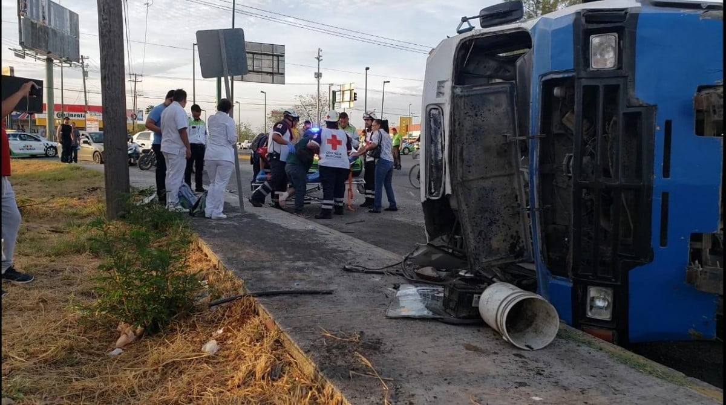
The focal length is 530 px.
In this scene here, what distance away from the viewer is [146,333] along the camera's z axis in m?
3.35

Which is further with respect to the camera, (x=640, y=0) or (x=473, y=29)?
(x=473, y=29)

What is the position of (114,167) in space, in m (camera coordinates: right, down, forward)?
(-3.16, -0.45, 6.76)

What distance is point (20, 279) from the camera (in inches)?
166

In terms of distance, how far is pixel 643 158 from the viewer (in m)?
2.87

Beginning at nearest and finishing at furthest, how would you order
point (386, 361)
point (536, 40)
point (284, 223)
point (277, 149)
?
1. point (386, 361)
2. point (536, 40)
3. point (284, 223)
4. point (277, 149)

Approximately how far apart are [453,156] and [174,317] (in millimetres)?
2143

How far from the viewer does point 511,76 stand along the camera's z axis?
15.9ft

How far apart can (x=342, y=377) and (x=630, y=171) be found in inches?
74.9

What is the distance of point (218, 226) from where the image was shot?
6.51 meters

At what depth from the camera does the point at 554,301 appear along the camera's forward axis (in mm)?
3252

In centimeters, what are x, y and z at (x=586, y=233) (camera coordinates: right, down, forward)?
(131, 18, 312)

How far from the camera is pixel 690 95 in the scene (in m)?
2.79

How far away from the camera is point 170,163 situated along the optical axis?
7129mm

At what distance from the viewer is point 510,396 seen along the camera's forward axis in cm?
237

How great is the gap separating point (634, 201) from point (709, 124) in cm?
53

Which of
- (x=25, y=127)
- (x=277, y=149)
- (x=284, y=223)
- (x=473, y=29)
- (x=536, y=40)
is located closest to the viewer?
(x=536, y=40)

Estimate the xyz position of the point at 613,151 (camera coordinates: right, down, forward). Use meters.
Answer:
(1.41, -0.29, 2.99)

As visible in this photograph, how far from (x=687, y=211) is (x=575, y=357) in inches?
38.4

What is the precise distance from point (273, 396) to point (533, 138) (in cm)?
213

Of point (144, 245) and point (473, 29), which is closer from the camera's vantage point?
point (144, 245)

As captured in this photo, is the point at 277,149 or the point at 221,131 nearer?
the point at 221,131

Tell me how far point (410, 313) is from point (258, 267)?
1.65 meters
